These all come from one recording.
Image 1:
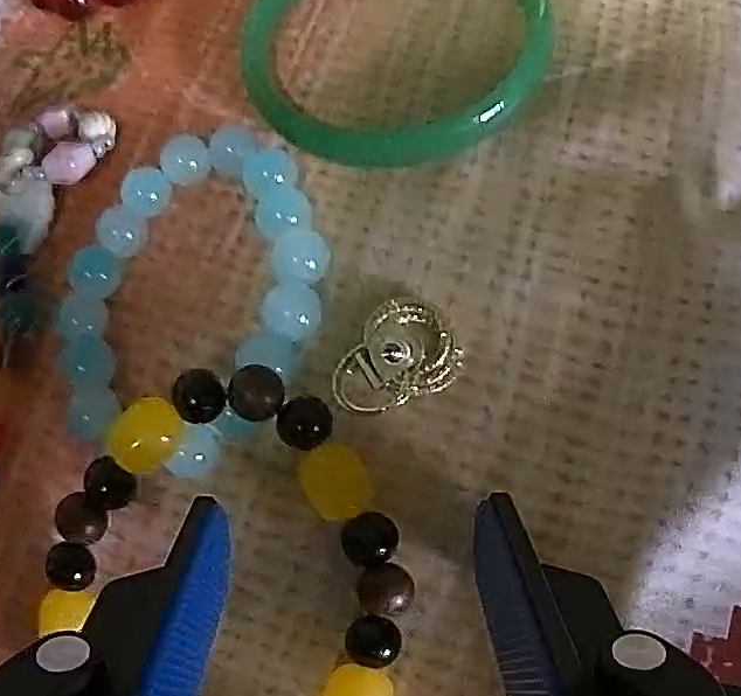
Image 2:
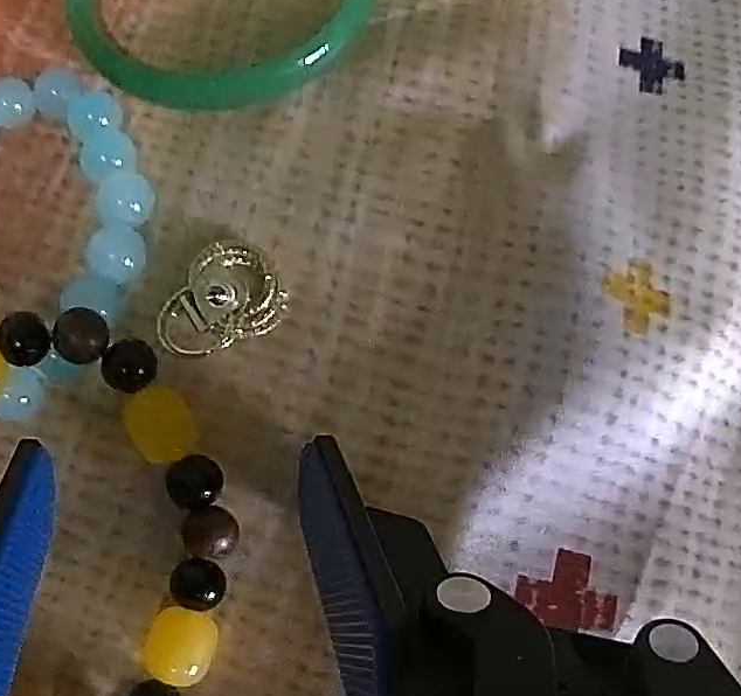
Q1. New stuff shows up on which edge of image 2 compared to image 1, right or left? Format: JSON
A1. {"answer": "right"}

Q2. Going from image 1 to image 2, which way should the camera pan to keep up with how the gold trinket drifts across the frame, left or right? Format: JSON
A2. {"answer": "left"}

